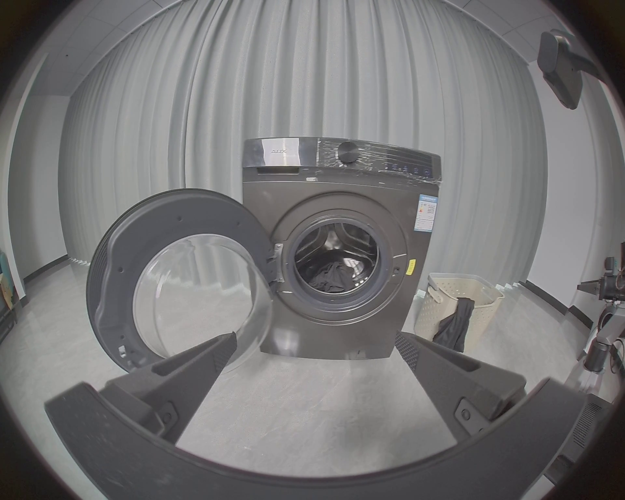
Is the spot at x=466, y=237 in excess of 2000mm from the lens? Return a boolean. False
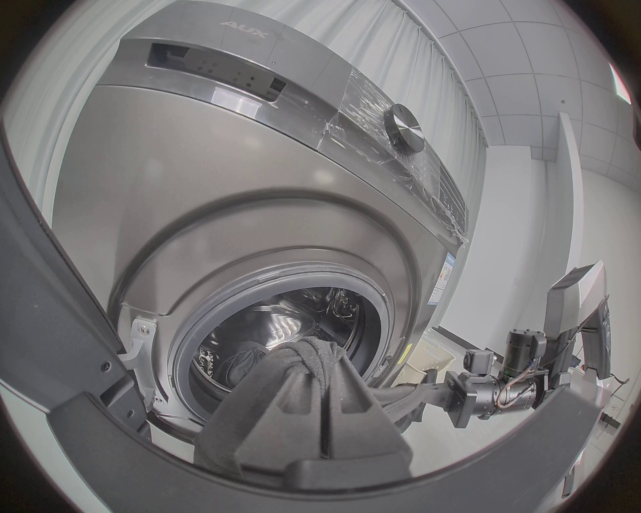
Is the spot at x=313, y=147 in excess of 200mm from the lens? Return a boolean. False
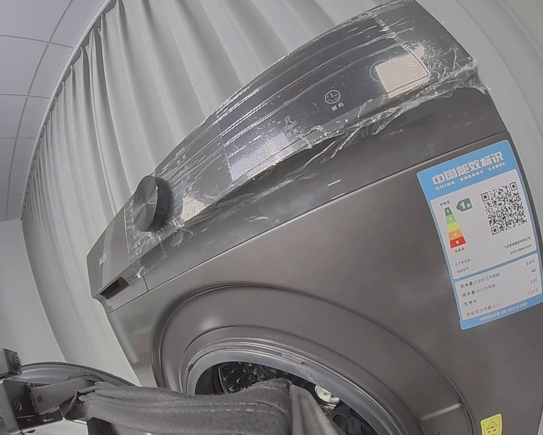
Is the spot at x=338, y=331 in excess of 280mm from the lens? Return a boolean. False
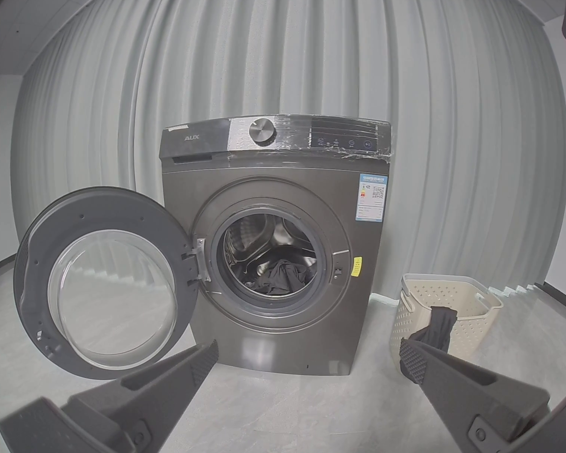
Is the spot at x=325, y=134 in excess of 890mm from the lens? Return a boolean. False
